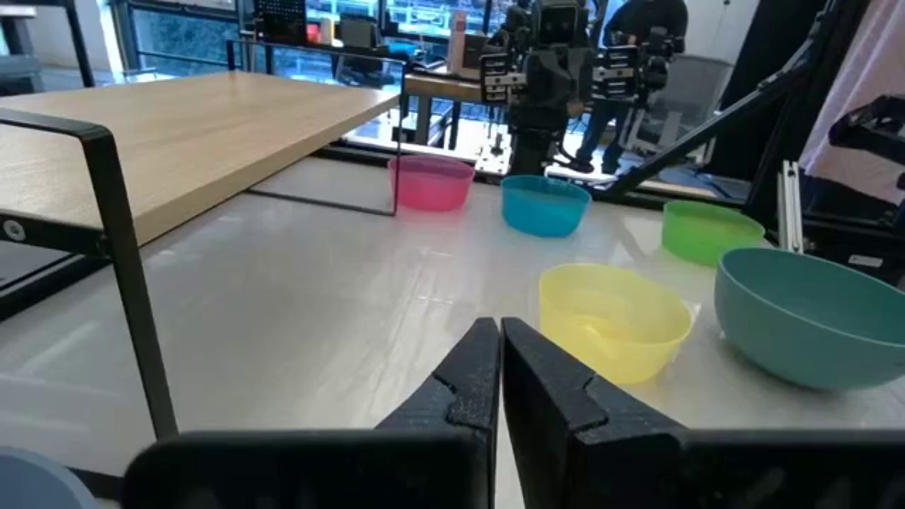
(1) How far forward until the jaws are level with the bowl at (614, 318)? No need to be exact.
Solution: 11 inches.
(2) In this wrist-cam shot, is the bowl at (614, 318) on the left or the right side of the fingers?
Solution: Right.
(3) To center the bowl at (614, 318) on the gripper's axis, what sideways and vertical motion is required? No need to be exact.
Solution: 5 inches right, then 6 inches down.
